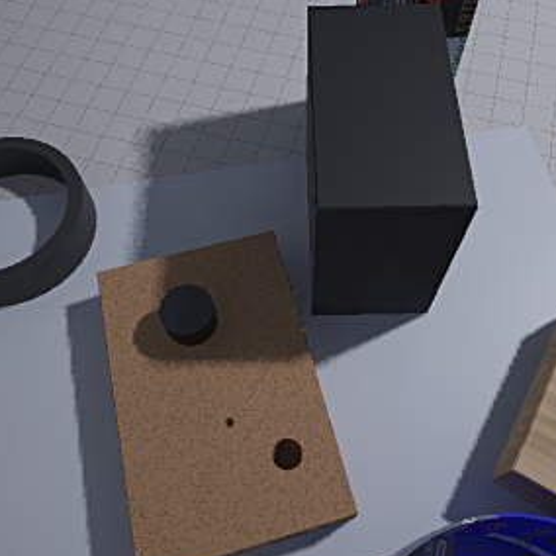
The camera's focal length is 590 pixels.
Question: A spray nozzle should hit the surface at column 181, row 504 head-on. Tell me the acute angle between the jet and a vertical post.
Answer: 0°

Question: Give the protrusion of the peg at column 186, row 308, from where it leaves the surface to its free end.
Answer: 15 millimeters

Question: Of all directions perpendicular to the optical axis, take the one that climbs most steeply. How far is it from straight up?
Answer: 64°

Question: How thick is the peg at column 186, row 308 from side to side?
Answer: 24 millimeters

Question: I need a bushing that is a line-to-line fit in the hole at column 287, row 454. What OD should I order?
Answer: 13 millimeters

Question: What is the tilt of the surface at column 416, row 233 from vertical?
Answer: 0°

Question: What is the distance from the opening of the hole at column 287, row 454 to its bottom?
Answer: 18 millimeters

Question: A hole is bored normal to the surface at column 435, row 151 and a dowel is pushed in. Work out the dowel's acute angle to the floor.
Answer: 90°

